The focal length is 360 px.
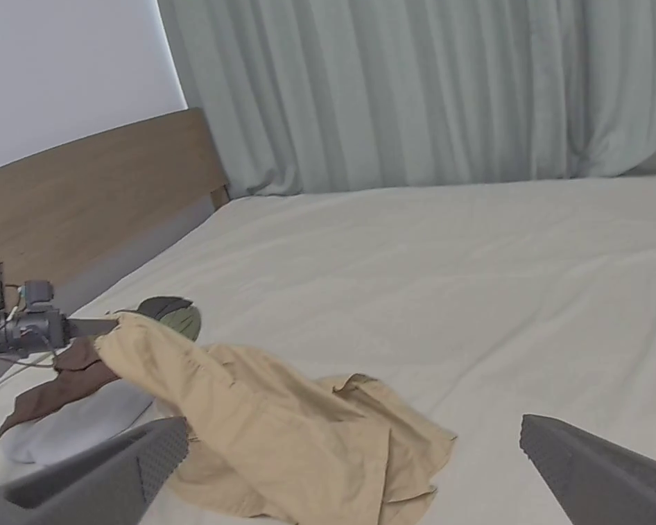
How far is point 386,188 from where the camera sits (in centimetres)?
142.1

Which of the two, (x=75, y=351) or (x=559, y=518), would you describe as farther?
(x=75, y=351)

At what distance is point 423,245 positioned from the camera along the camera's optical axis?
0.920 metres

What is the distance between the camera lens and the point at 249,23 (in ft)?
4.204

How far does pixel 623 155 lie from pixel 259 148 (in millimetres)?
1459

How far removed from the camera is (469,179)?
129.9 centimetres

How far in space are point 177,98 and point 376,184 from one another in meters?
1.011

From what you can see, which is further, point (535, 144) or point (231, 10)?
point (231, 10)

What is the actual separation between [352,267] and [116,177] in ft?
3.057

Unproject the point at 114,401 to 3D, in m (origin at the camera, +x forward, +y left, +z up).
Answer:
(0.595, 0.396, -0.259)

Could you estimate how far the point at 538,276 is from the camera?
2.224 feet

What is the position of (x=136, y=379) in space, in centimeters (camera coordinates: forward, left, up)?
(43.5, 25.3, -15.4)

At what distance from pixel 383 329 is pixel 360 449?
0.300 meters

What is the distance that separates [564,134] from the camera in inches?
41.01

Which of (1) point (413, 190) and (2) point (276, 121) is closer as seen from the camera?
(1) point (413, 190)

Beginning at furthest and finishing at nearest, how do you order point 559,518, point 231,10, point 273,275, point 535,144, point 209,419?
point 231,10, point 535,144, point 273,275, point 209,419, point 559,518

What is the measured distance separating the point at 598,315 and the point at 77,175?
1467 mm

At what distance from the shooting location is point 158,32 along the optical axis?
4.510 ft

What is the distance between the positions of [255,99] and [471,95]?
89.0cm

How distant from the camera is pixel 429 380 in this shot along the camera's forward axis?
52.3 centimetres

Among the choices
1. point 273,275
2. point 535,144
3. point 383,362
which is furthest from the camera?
point 535,144

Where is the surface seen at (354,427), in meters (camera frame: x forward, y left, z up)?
(0.404, -0.030, -0.195)

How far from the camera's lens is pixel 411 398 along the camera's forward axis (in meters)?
0.502
